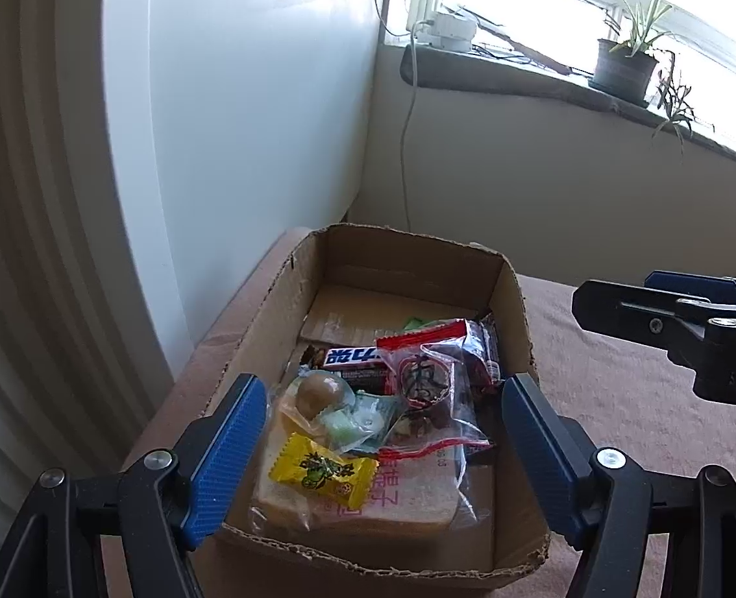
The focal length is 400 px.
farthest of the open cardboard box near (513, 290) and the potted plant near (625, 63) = potted plant
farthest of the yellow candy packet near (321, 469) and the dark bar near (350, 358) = dark bar
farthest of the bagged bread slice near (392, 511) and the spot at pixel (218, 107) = spot at pixel (218, 107)
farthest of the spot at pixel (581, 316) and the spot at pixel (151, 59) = spot at pixel (151, 59)
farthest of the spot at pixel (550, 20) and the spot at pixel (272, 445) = spot at pixel (550, 20)
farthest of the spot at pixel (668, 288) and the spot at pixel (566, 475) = spot at pixel (668, 288)
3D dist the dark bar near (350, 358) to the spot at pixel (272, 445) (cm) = 9.3
